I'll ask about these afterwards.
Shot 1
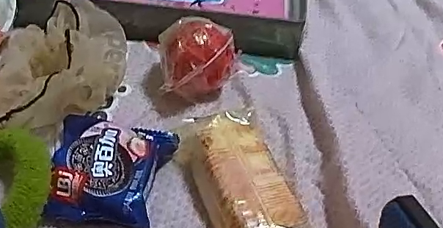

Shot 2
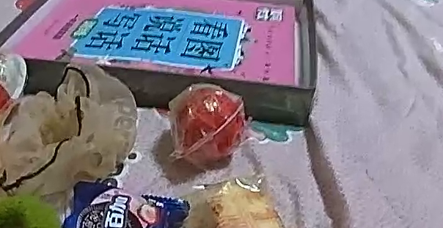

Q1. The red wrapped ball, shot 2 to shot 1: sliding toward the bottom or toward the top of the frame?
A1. toward the top

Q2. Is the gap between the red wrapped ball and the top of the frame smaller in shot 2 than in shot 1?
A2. no

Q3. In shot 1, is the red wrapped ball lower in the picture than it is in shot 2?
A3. no

